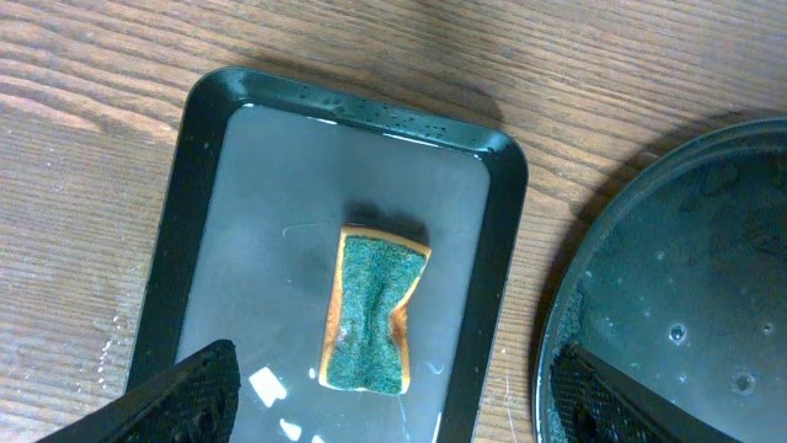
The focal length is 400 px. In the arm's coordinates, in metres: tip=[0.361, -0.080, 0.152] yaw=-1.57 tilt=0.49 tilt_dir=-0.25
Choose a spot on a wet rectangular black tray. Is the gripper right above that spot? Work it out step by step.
Wet rectangular black tray: pixel (185, 211)
Where the gripper would land: (363, 285)
Gap right in the picture ≈ -0.100 m
Gap up in the picture ≈ 0.041 m
Picture right, in the arm's axes = (cos(yaw), sin(yaw)) = (cos(-1.57), sin(-1.57)) = (0.001, -1.000)
Picture up, in the arm's axes = (-sin(yaw), cos(yaw)) = (1.000, 0.001)
Move = gap right · picture right + gap up · picture up = -0.100 · (0.001, -1.000) + 0.041 · (1.000, 0.001) = (0.041, 0.100) m
Goal = tip + move = (0.361, -0.080) + (0.041, 0.100) = (0.402, 0.020) m
Length of the move = √(0.041² + 0.100²) = 0.108 m
Lined up (within 0.02 m)? 0.108 ≥ 0.02, so no
